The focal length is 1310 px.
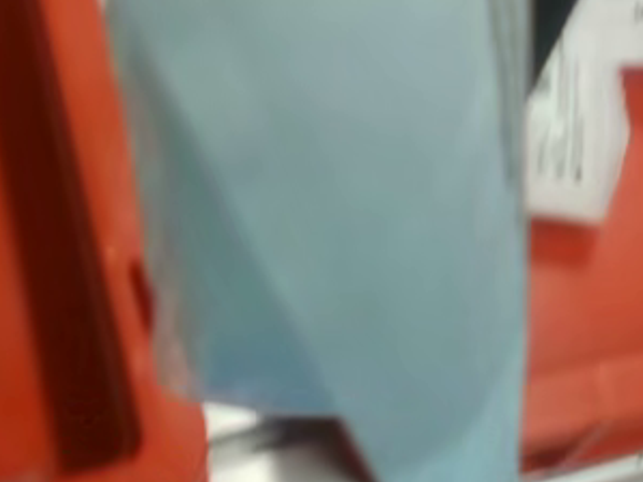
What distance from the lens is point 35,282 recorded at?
410 millimetres

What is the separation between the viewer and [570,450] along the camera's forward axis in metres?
0.369

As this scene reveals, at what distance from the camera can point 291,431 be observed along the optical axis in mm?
403

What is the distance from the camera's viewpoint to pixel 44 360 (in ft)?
1.317

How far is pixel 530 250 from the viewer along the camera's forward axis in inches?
16.83

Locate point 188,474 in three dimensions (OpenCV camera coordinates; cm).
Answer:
(-3.2, 5.6, 31.8)

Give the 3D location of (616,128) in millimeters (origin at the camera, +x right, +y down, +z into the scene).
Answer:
(94, -36, 418)

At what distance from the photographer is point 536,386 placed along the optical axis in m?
0.330

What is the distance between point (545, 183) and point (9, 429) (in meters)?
0.179

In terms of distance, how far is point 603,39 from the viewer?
0.427m

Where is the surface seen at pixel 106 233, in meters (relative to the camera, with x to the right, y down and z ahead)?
(-0.055, -0.002, 0.336)

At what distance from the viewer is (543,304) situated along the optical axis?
0.421 meters

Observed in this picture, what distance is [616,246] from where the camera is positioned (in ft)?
1.411
